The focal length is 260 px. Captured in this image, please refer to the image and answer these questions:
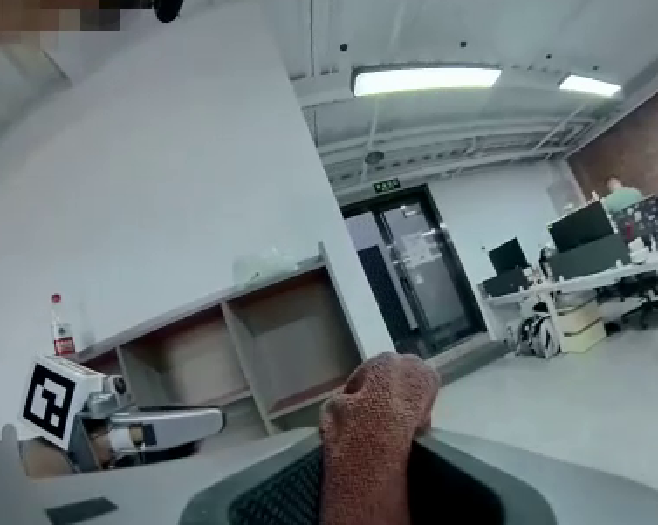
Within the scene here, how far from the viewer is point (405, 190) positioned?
3835 mm

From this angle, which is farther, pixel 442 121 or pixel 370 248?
pixel 370 248

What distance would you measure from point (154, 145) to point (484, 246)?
395.8 centimetres

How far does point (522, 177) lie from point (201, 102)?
4805 millimetres

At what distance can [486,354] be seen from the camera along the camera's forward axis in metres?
2.90

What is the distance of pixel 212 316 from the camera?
0.67 meters

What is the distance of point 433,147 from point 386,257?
1.62m

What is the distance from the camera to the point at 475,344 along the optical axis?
3.17 meters

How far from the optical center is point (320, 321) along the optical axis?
706mm

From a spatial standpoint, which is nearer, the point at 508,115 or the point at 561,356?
the point at 561,356

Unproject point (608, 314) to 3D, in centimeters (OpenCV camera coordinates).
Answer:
(300.9, 45.3, 189.7)

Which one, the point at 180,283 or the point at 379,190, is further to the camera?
the point at 379,190

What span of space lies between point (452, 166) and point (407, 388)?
163.85 inches

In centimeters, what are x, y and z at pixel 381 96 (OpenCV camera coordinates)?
(44.3, -155.7, 228.1)

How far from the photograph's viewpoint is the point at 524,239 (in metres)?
3.52

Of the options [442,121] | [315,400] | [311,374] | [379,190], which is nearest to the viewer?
[315,400]

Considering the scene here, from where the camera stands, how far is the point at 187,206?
2.657ft

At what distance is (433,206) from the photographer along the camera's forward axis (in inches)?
146.29

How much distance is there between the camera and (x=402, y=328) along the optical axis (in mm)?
3317

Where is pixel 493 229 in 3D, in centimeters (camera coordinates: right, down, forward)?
(247.7, -57.7, 359.5)

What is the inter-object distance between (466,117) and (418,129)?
0.70 m

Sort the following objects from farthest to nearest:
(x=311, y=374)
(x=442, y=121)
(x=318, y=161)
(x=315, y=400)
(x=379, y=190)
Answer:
1. (x=379, y=190)
2. (x=442, y=121)
3. (x=318, y=161)
4. (x=311, y=374)
5. (x=315, y=400)

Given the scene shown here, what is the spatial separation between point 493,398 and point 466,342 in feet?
4.39
